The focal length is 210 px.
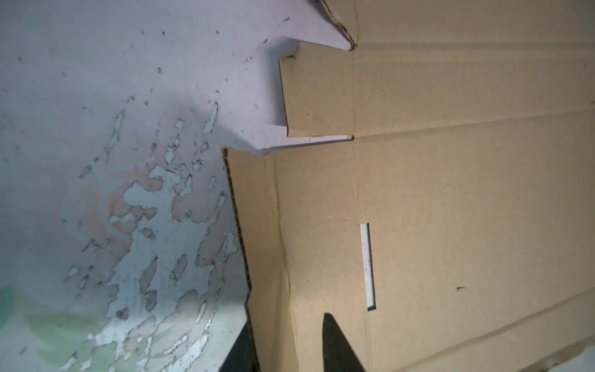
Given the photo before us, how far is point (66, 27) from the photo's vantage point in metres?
0.09

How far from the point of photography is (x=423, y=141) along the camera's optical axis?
14.1 centimetres

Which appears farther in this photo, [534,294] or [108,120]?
[534,294]

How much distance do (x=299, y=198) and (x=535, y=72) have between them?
0.694ft

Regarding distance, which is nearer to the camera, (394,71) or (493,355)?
(394,71)

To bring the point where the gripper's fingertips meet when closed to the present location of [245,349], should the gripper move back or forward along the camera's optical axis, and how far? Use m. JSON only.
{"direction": "back", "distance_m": 0.022}

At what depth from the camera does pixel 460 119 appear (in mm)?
147

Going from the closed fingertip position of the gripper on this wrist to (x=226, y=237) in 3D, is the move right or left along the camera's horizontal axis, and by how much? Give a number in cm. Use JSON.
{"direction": "left", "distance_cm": 3.5}

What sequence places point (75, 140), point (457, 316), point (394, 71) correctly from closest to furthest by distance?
1. point (75, 140)
2. point (394, 71)
3. point (457, 316)

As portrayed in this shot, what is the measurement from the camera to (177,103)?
0.11m

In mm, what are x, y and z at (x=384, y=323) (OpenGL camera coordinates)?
(66, -78, -145)

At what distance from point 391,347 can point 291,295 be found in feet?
0.29

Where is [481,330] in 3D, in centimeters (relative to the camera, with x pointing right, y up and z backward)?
(15.7, -9.6, -17.0)

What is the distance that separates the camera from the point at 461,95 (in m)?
0.15

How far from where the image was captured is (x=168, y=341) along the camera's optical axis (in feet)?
0.38

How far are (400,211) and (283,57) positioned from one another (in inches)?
4.56

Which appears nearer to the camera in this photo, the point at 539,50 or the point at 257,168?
the point at 257,168

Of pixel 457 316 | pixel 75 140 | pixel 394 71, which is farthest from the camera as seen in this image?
pixel 457 316

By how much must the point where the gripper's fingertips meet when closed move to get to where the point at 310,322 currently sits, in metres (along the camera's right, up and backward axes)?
(0.014, -0.019, -0.036)

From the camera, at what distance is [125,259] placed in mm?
107

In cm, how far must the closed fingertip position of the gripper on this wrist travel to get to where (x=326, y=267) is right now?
4.5

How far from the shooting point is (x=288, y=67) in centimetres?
11.8

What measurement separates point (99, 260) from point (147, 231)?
25 millimetres

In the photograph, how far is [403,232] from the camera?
0.14 metres

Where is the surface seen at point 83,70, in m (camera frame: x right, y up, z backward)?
(-0.095, 0.057, -0.096)

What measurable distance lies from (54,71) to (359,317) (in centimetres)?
20.4

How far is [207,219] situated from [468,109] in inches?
7.45
